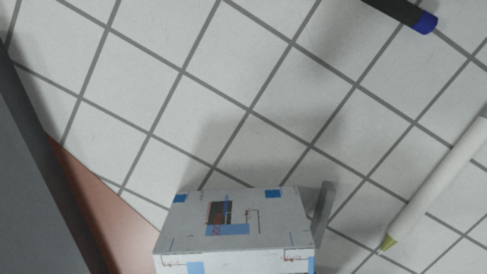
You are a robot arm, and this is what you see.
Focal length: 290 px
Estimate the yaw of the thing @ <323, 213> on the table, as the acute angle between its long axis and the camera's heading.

7 degrees

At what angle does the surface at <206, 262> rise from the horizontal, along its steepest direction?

0 degrees

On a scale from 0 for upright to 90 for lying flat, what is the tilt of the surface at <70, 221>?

0 degrees

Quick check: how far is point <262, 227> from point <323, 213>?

5.5 cm

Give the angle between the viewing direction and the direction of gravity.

22 degrees

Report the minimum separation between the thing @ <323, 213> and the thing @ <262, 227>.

1.1 cm

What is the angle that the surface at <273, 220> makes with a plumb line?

0 degrees

